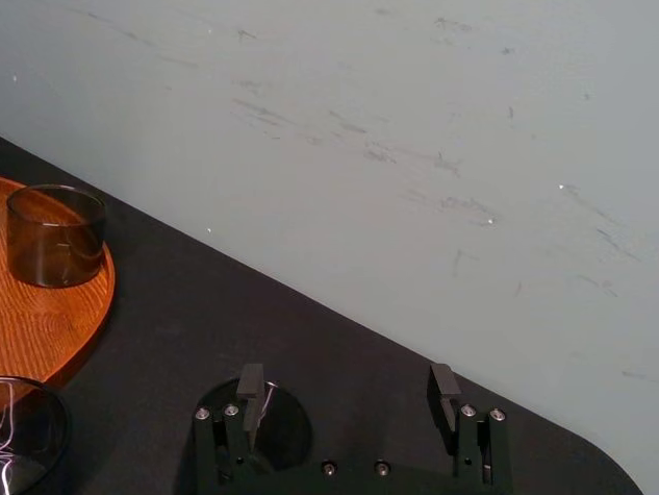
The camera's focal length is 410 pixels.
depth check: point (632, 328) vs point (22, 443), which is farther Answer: point (632, 328)
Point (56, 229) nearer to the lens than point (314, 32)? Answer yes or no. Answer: yes
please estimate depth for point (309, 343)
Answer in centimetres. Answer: 37.4
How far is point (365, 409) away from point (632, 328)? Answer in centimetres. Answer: 25.2
